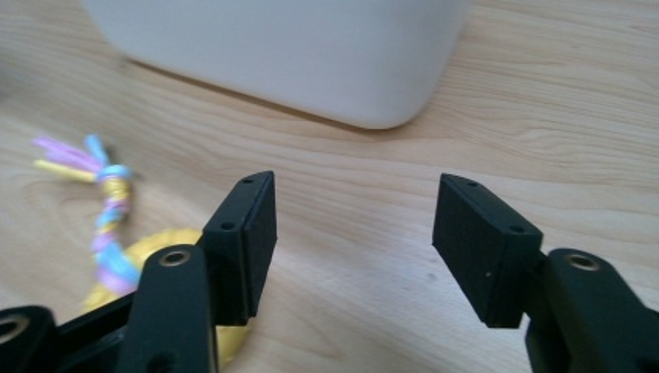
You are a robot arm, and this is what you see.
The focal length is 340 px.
1. Say the depth of pixel (238, 238). Answer in m.
0.072 meters
2. For this image, determine the depth of pixel (552, 70). Answer in m.
0.226 meters
3. distance from pixel (137, 209) to pixel (154, 55), in m?
0.109 meters
4. Pixel (137, 209) — depth, in m?
0.183 meters
5. How far does pixel (386, 308) lie from the point of view of this shot, in m?
0.147 meters
6. What's the range from the camera to pixel (154, 55), in m?
0.225 meters
7. What distance is pixel (602, 193) from the camera at, in m?
0.172 meters
8. Not the pixel distance, the real one: how far is pixel (238, 238) from pixel (552, 70), in m?
0.246 meters
